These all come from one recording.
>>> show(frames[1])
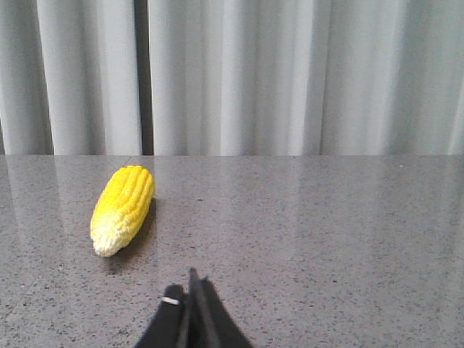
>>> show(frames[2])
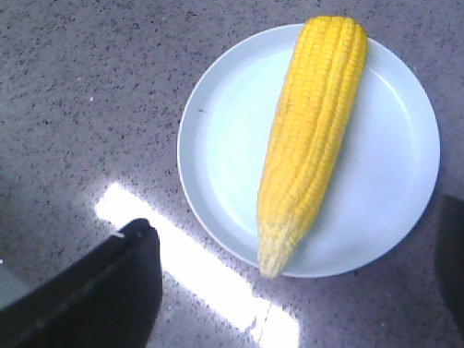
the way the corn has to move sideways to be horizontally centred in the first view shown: right.
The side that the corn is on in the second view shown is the right.
